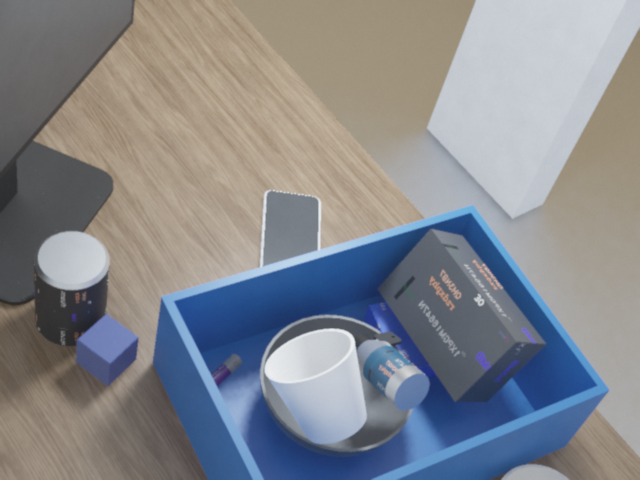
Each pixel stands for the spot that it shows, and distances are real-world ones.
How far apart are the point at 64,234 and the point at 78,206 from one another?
16.0 cm

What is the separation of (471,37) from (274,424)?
1.60 m

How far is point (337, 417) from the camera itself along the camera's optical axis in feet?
3.23

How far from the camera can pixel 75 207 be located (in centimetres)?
120.3

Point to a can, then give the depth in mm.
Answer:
(70, 286), 1014 mm

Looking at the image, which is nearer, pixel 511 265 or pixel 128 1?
pixel 511 265

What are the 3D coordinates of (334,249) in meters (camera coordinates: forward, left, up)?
(1.094, -0.015, -0.010)

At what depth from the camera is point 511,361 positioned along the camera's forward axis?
3.497ft

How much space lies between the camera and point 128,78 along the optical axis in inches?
53.92

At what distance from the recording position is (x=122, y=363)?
42.18 inches

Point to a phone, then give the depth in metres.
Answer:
(289, 226), 1.251 metres

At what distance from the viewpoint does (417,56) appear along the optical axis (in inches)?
115.06

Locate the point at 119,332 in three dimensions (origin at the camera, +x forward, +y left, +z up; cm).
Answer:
(106.7, 20.7, -9.5)

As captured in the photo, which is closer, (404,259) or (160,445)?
(160,445)

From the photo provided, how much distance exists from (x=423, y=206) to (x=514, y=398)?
1419 mm

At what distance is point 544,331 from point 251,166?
43.2 centimetres

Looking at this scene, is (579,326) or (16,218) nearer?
(16,218)

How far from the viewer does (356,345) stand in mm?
1063

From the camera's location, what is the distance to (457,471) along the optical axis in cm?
101.1
